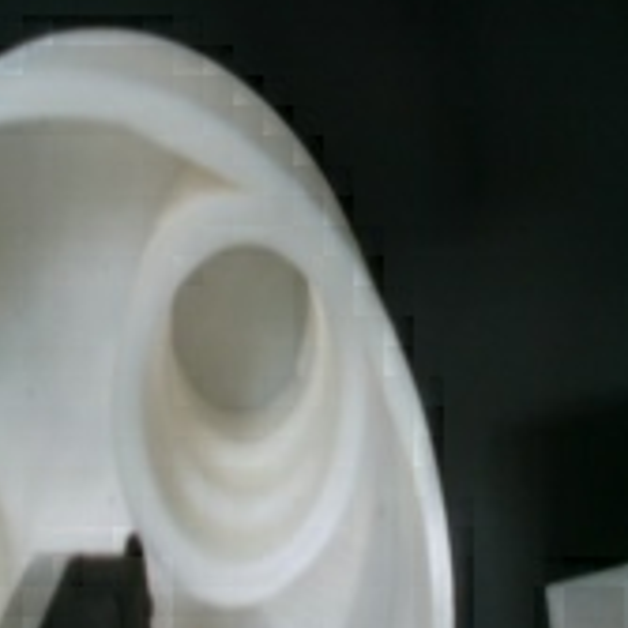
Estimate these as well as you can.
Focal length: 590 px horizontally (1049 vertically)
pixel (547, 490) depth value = 12 centimetres
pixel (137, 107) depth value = 7 centimetres
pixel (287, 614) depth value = 11 centimetres
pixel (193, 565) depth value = 8 centimetres
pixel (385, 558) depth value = 11 centimetres
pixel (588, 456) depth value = 12 centimetres
